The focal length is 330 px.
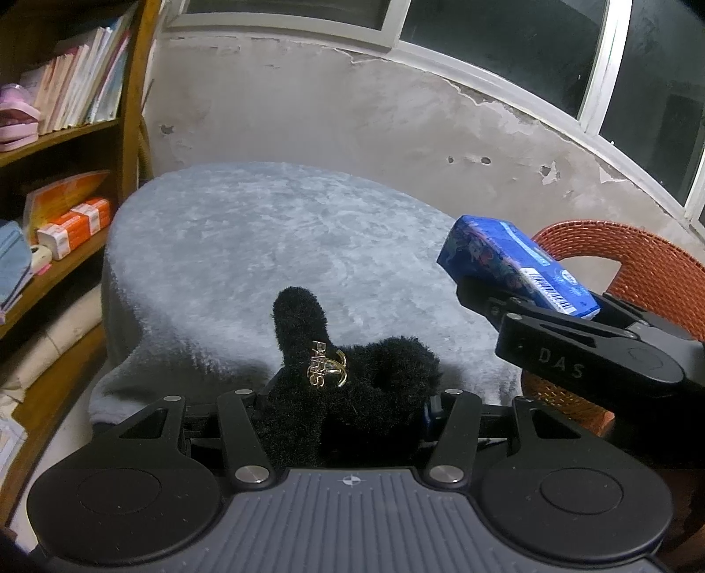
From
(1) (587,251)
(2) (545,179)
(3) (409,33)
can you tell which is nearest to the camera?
(1) (587,251)

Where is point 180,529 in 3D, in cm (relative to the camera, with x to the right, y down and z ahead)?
(-3.0, 3.9, 4.1)

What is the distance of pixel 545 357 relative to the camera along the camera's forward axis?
11.8 cm

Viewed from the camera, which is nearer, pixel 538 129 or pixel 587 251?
pixel 587 251

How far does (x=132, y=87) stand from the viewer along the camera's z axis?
1.682ft

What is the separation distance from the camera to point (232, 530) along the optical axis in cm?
4.4

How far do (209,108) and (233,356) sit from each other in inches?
41.93

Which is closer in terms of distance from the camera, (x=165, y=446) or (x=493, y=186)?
(x=165, y=446)

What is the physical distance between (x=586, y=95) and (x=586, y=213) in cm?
46.4

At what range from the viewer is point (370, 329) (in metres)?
0.281

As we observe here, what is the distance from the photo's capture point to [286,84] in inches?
34.13

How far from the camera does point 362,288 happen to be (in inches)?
13.06

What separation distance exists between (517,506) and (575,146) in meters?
1.260

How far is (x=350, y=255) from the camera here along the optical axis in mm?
382

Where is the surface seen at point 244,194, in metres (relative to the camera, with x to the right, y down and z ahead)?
(-0.161, -0.161, 0.461)

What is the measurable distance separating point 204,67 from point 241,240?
947 millimetres

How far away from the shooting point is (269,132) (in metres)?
0.957

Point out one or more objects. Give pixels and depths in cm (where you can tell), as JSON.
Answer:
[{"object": "black fluffy hair accessory", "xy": [352, 384]}, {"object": "orange wicker chair", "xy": [625, 255], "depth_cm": 59.1}, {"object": "round table", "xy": [273, 246], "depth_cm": 35.5}, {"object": "pack", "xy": [515, 264], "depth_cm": 16.0}]
